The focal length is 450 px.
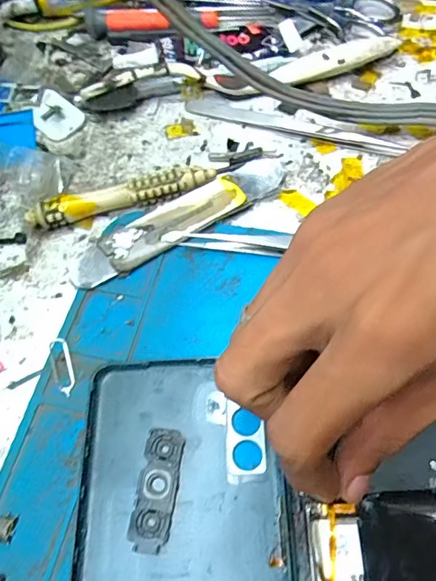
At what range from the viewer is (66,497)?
169 mm

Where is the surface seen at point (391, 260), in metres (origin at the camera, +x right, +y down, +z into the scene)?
(0.041, -0.007, 0.106)

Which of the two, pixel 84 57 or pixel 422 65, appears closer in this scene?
pixel 422 65

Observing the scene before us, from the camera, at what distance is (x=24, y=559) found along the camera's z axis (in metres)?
0.16

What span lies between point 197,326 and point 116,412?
49 mm

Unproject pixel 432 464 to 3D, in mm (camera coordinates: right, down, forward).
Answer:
(77, 63, 155)

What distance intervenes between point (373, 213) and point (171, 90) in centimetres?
19.5

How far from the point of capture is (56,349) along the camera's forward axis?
0.20 metres

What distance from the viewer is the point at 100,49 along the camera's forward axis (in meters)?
0.30

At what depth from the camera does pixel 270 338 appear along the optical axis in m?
0.12

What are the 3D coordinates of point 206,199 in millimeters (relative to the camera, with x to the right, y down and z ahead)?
(-5, -45, 227)

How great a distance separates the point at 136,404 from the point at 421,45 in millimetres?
270

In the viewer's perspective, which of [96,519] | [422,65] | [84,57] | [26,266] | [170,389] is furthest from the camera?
[84,57]

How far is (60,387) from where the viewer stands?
0.624ft

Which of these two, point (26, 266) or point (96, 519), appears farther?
point (26, 266)

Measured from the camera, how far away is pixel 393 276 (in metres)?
0.10

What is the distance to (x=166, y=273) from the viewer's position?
21.5 centimetres

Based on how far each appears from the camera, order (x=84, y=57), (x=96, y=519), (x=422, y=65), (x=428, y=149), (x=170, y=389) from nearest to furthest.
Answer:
(x=428, y=149), (x=96, y=519), (x=170, y=389), (x=422, y=65), (x=84, y=57)

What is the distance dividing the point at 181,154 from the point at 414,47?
0.525ft

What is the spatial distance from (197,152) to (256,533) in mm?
191

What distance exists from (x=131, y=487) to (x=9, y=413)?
64mm

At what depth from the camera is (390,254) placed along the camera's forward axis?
108 mm
